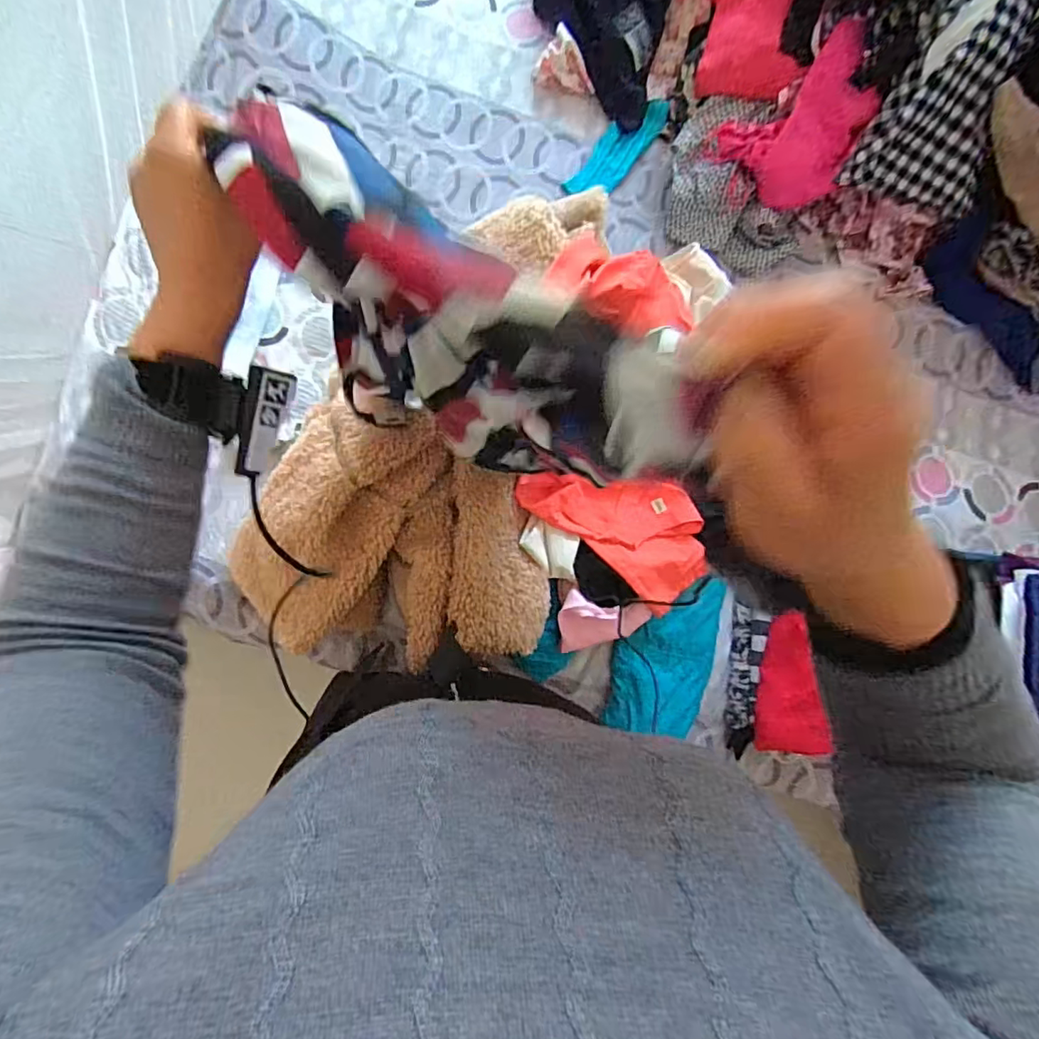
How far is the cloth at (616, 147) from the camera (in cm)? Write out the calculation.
Endpoints: (658, 99), (583, 191)
Actual size ~ 20.8 cm
Size in the image = sqrt((658 - 583)**2 + (191 - 99)**2) = 119 px
Focal length ~ 560 px
Distance = focal length * actual size / size in the image = 560 * 20.8 / 119 = 97.9 cm
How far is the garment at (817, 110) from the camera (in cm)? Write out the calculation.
Endpoints: (715, 159), (863, 28)
Actual size ~ 31.8 cm
Size in the image = sqrt((863 - 715)**2 + (159 - 28)**2) = 198 px
Distance = focal length * actual size / size in the image = 560 * 31.8 / 198 = 89.9 cm
